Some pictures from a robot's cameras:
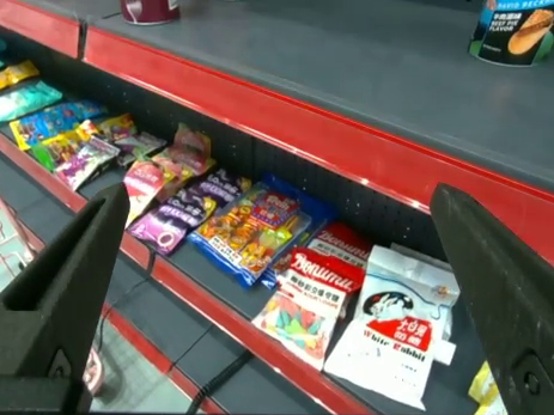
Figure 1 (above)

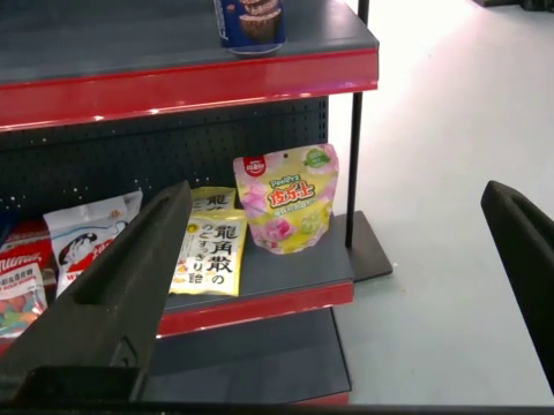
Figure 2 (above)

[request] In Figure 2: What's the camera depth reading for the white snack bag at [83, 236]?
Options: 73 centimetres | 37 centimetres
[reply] 73 centimetres
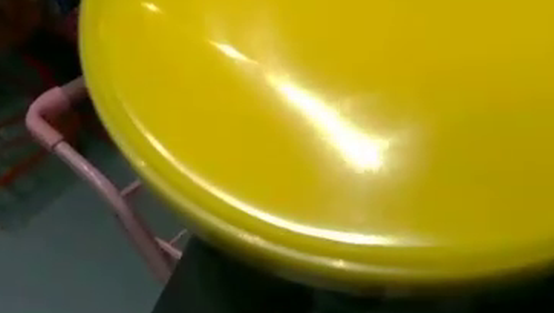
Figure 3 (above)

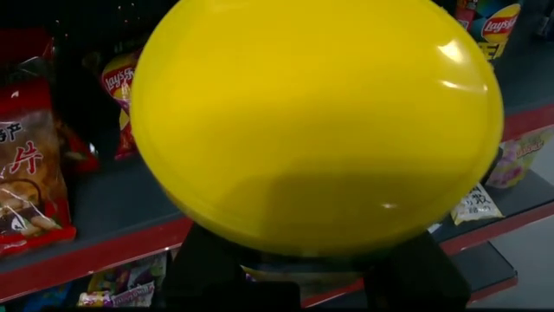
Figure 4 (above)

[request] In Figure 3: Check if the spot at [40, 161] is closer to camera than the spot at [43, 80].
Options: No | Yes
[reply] Yes
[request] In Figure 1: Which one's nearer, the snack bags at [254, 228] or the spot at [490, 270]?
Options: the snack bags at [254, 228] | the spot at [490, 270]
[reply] the spot at [490, 270]
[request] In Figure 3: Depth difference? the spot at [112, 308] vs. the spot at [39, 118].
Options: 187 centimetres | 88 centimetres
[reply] 88 centimetres
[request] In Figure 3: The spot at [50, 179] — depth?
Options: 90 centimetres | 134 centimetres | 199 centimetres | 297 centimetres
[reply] 199 centimetres
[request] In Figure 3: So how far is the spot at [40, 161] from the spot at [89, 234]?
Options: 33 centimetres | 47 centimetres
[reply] 47 centimetres
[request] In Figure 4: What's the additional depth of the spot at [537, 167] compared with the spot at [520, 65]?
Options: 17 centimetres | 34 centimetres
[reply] 34 centimetres
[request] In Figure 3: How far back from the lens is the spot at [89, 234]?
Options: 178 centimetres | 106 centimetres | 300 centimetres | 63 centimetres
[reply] 178 centimetres
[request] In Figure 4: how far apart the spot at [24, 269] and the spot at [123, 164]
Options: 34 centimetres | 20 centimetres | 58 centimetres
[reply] 20 centimetres
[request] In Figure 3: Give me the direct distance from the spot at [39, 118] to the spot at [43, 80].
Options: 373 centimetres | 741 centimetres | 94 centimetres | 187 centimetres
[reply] 187 centimetres
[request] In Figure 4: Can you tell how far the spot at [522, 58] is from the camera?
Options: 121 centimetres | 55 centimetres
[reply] 55 centimetres
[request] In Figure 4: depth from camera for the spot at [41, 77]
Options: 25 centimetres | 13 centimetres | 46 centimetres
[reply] 46 centimetres
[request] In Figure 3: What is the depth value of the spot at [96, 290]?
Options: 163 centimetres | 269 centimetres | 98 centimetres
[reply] 163 centimetres
